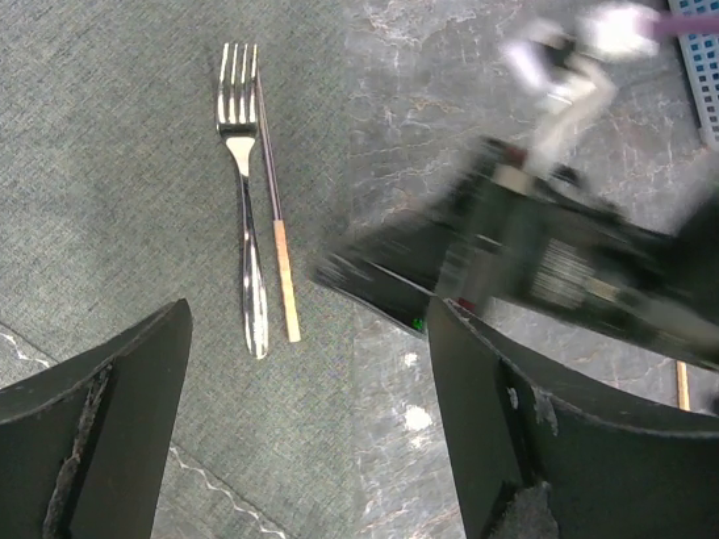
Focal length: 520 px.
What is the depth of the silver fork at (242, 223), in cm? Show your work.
Real size ≈ 19.1 cm
Endpoints: (235, 43), (247, 345)
Apparent size = √((247 − 235)² + (345 − 43)²) = 302 px
Distance = focal length × real size ÷ apparent size = 520 × 19.1 ÷ 302 = 32.9 cm
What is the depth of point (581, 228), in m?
0.240
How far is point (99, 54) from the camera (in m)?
0.291
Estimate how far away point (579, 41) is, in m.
0.220
